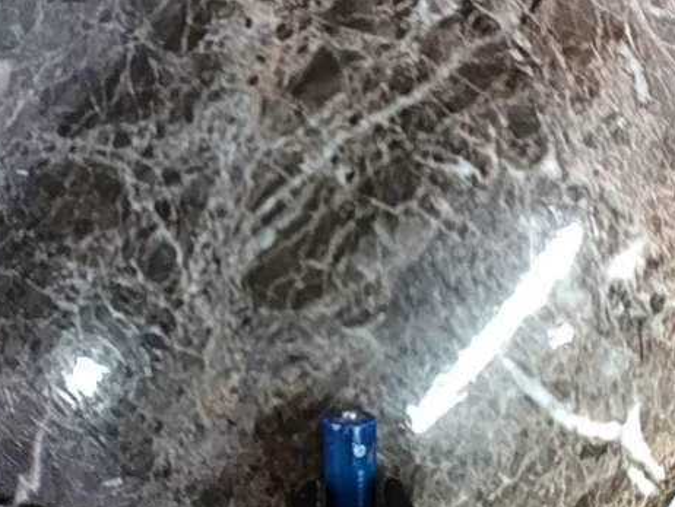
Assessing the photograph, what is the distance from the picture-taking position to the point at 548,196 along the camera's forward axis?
102 millimetres

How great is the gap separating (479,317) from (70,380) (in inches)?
3.37

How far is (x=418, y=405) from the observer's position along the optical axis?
0.100 metres

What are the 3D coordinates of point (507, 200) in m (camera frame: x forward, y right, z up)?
(0.101, 0.036, 0.011)

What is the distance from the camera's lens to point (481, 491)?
0.338ft

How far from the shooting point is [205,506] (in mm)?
95

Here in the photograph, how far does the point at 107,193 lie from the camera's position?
90 millimetres

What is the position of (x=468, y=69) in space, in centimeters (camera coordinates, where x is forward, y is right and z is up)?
(9.8, 2.8, 3.9)

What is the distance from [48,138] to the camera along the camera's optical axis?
8.8cm

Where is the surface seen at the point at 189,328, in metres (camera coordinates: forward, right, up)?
(0.094, -0.029, -0.015)

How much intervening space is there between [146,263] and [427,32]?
7.4cm

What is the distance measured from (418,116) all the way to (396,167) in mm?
12

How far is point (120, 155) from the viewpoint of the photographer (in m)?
0.090

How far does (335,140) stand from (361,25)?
25 mm

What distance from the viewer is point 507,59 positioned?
100mm

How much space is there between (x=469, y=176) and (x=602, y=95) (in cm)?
4.1

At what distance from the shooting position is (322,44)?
0.094m

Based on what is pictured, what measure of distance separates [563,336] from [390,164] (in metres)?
0.054
